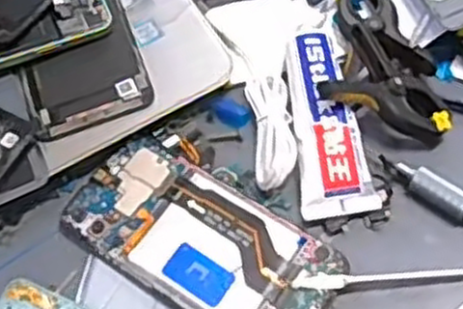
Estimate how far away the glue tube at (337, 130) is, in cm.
45.6
